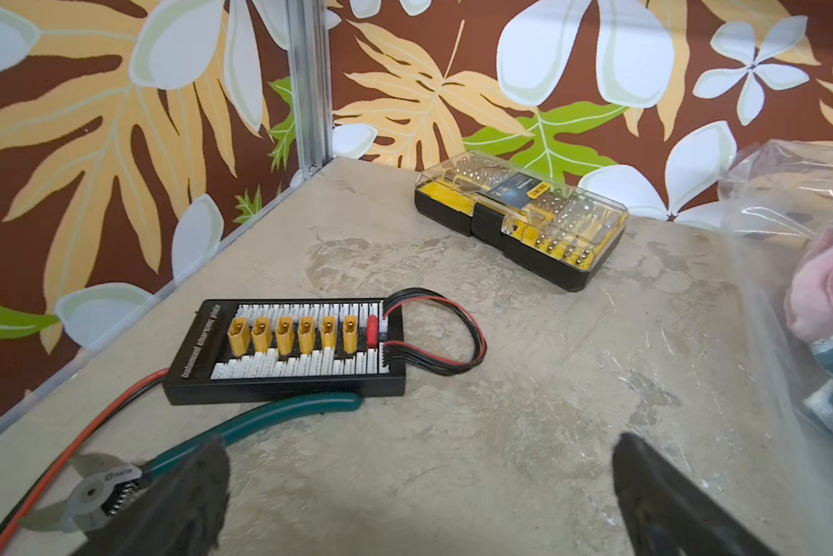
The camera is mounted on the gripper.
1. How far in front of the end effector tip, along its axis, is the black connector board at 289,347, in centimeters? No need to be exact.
13 cm.
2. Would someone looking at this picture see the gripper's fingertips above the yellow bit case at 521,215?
No.
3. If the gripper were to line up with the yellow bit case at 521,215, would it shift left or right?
Right.
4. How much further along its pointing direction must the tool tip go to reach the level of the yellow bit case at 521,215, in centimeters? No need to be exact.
26 cm.
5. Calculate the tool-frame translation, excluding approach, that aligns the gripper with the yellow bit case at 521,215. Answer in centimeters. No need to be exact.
Right: 9 cm; down: 6 cm.
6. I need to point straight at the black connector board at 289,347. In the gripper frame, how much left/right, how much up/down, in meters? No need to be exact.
Left: 0.09 m; down: 0.08 m.
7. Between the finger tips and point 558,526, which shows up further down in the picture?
Point 558,526.
